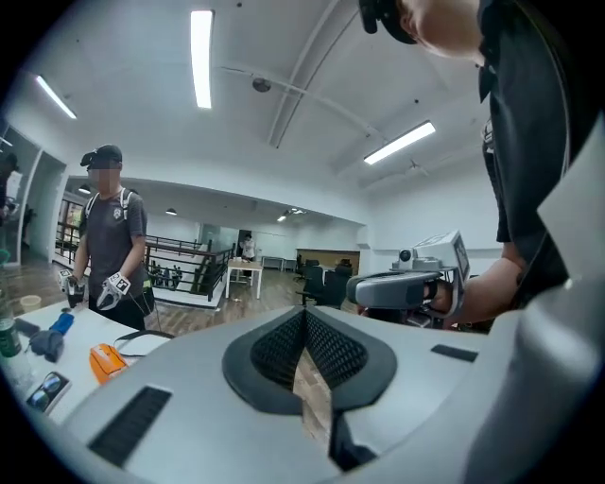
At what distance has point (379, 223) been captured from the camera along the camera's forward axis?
340.6cm

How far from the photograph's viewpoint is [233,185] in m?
2.242

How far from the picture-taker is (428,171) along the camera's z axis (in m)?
2.254

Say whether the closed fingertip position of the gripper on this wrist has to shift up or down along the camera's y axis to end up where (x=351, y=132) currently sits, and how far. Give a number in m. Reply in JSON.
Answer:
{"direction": "up", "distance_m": 1.944}

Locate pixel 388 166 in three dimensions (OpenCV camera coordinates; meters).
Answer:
(1.842, -1.597, 2.608)

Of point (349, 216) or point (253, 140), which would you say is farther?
point (349, 216)

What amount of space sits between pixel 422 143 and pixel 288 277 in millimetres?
4337

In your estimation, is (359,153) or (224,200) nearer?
(359,153)

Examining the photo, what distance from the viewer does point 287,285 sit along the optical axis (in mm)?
3351

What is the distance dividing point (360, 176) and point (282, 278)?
3379mm

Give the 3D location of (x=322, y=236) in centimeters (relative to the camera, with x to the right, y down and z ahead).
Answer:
(58.4, -11.5, 431.7)

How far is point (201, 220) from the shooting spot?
10.833 feet

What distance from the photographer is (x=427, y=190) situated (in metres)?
2.321

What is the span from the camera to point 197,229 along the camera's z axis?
3346 mm

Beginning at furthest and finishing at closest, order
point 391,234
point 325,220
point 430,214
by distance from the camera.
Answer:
1. point 325,220
2. point 391,234
3. point 430,214

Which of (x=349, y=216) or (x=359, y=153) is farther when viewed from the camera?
(x=349, y=216)

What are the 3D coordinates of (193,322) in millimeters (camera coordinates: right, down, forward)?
(-1240, 927, 1229)

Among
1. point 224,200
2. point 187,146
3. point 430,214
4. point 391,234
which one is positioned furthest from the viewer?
point 224,200

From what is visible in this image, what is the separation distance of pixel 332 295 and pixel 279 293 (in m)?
1.398

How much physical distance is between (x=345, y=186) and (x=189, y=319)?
3886 mm

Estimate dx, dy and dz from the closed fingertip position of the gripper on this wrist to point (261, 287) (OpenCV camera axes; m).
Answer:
(-0.903, 0.950, 2.751)

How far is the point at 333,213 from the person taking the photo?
3137 millimetres

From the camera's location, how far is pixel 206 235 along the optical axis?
337.7cm

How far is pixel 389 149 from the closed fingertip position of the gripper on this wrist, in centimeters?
245.1

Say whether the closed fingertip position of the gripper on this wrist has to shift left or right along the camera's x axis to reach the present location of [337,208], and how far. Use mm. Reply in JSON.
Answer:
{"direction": "right", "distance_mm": 786}

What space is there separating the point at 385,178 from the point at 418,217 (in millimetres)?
1311

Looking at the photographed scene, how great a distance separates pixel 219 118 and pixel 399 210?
4189 millimetres
